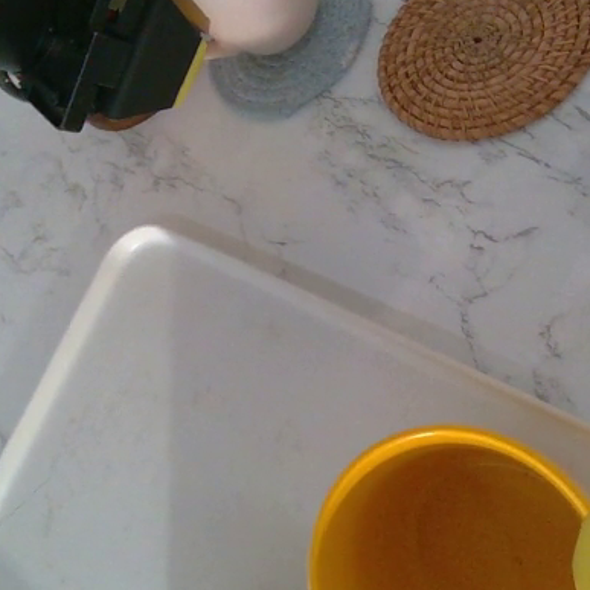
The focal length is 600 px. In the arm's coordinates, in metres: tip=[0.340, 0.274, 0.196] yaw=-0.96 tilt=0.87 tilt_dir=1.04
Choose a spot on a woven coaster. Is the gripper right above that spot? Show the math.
Woven coaster: pixel (494, 40)
Where the gripper would land: (471, 528)
Offset right in the picture: about 0.034 m
Offset up in the picture: about 0.226 m
Picture right, in the arm's axes = (cos(yaw), sin(yaw)) = (cos(-0.96), sin(-0.96)) = (0.574, -0.819)
Picture up, in the arm's axes = (-sin(yaw), cos(yaw)) = (0.819, 0.574)
Move = offset right * picture right + offset up * picture up = 0.034 * (0.574, -0.819) + 0.226 * (0.819, 0.574) = (0.205, 0.102) m
Target = tip + move = (0.340, 0.274) + (0.205, 0.102) = (0.545, 0.376) m
Length of the move = sqrt(0.205^2 + 0.102^2) = 0.229 m
Lined up (within 0.02 m)? 0.229 >= 0.02, so no
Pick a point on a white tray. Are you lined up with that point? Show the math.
White tray: pixel (206, 398)
Where the gripper would land: (471, 528)
Offset right in the picture: about -0.132 m
Offset up in the picture: about 0.064 m
Picture right, in the arm's axes = (cos(yaw), sin(yaw)) = (cos(-0.96), sin(-0.96)) = (0.574, -0.819)
Picture up, in the arm's axes = (-sin(yaw), cos(yaw)) = (0.819, 0.574)
Move = offset right * picture right + offset up * picture up = -0.132 * (0.574, -0.819) + 0.064 * (0.819, 0.574) = (-0.023, 0.145) m
Target = tip + move = (0.340, 0.274) + (-0.023, 0.145) = (0.317, 0.419) m
Length of the move = sqrt((-0.023)^2 + 0.145^2) = 0.147 m
Lined up (within 0.02 m)? 0.147 >= 0.02, so no
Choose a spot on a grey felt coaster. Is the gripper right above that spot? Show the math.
Grey felt coaster: pixel (270, 86)
Where the gripper would land: (471, 528)
Offset right in the picture: about -0.090 m
Offset up in the picture: about 0.243 m
Picture right, in the arm's axes = (cos(yaw), sin(yaw)) = (cos(-0.96), sin(-0.96)) = (0.574, -0.819)
Picture up, in the arm's axes = (-sin(yaw), cos(yaw)) = (0.819, 0.574)
Move = offset right * picture right + offset up * picture up = -0.090 * (0.574, -0.819) + 0.243 * (0.819, 0.574) = (0.147, 0.213) m
Target = tip + move = (0.340, 0.274) + (0.147, 0.213) = (0.487, 0.487) m
Length of the move = sqrt(0.147^2 + 0.213^2) = 0.259 m
Lined up (within 0.02 m)? 0.259 >= 0.02, so no
